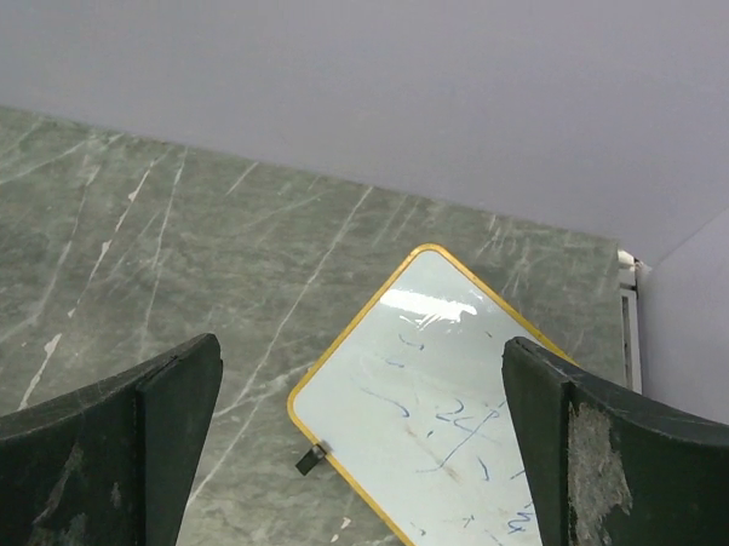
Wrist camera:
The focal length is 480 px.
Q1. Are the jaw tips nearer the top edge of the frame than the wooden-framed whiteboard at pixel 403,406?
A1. Yes

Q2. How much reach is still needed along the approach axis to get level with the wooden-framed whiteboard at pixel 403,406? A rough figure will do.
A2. 10 centimeters

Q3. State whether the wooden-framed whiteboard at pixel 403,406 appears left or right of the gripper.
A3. Right

